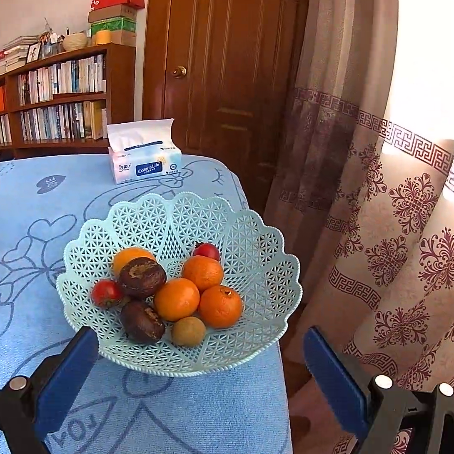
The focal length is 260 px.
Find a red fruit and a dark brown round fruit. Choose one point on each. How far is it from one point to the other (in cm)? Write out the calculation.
Red fruit: pixel (107, 293), depth ≈ 21.1 cm
Dark brown round fruit: pixel (142, 276), depth ≈ 20.9 cm
Difference across the image ≈ 3.6 cm
Depth difference = 21.1 - 20.9 = 0.2 cm
Distance = √(difference across the image² + depth difference²) = √(3.6² + 0.2²) = 3.6 cm
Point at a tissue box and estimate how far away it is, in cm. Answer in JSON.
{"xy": [137, 158], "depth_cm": 41.3}
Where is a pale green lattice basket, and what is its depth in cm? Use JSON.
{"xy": [260, 270], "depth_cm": 26.0}
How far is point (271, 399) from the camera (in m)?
0.183
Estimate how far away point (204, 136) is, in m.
1.256
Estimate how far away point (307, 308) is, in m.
0.755
